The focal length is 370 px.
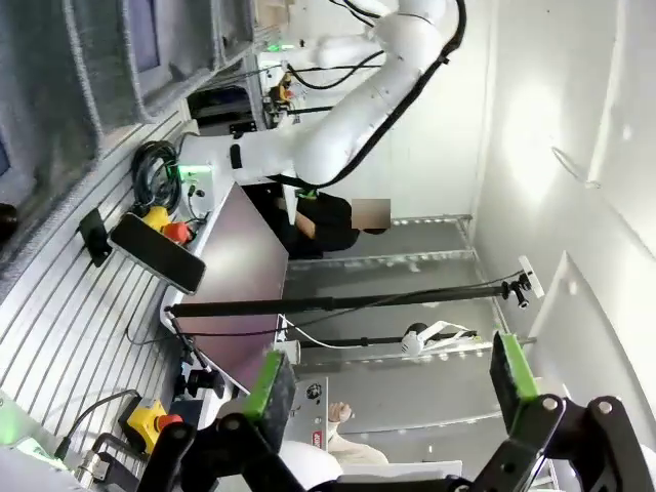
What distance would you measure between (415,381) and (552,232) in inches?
64.06

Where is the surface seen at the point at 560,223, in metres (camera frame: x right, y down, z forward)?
(1.645, -0.200, 2.276)

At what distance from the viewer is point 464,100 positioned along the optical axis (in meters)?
3.309

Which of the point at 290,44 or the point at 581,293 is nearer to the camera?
the point at 581,293

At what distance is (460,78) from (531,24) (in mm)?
1028

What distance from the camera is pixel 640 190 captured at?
4.655ft

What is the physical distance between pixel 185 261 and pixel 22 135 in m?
0.365

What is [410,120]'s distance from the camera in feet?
11.403

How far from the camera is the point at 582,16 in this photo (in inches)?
61.15

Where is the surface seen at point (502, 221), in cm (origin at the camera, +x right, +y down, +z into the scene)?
(167.1, -28.9, 328.6)

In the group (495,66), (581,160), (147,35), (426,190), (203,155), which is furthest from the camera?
(426,190)

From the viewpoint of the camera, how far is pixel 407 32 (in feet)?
2.142

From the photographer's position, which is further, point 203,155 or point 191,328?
point 203,155

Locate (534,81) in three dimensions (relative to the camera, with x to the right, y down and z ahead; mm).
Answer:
(1600, -1326, 2357)

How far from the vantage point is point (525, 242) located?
2841mm

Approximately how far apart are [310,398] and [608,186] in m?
1.978

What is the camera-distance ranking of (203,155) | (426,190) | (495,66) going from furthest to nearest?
(426,190)
(495,66)
(203,155)

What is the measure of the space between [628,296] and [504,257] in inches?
68.31

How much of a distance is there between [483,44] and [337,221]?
2249 millimetres

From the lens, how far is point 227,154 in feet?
2.646

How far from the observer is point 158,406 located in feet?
1.904

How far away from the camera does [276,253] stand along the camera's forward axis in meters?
1.236

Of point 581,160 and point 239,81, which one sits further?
point 581,160
